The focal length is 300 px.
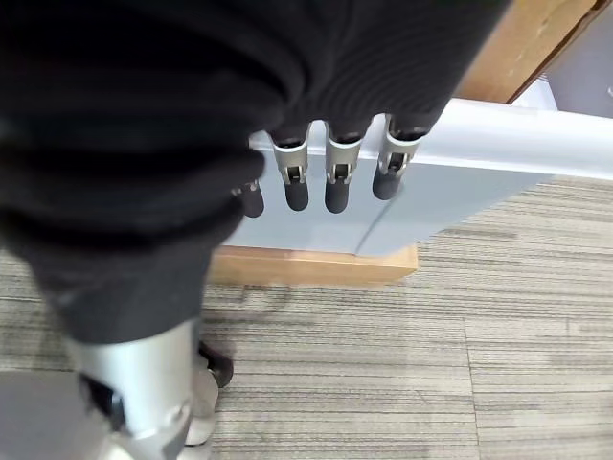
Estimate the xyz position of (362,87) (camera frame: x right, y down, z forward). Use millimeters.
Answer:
(18, -40, 77)

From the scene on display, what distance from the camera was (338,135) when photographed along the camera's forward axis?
0.431 ft

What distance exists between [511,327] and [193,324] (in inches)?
28.16

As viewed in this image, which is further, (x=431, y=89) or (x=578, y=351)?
(x=578, y=351)

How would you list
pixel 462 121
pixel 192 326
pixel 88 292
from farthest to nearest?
pixel 462 121 > pixel 192 326 > pixel 88 292

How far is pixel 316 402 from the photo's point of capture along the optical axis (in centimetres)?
53.0

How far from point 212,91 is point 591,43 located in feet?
0.577

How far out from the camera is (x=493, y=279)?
2.079 feet

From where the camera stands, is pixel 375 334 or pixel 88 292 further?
pixel 375 334

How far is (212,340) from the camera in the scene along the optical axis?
20.84 inches

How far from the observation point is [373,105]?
8.1cm

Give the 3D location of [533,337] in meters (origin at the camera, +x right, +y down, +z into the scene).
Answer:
(0.494, 0.190, 0.615)

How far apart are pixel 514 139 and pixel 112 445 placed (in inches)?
10.05

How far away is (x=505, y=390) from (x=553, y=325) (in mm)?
181

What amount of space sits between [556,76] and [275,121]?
17.3 centimetres

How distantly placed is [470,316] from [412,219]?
428 mm

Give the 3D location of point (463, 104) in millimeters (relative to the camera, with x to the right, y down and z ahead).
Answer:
(80, -66, 141)

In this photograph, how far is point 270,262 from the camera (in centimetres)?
41.9

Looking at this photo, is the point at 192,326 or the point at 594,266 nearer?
the point at 192,326

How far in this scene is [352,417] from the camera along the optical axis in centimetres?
53.3

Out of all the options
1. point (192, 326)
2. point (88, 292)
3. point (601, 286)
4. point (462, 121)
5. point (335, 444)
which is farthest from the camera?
point (601, 286)

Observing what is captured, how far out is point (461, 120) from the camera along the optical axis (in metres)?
0.144

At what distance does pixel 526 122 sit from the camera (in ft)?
0.479
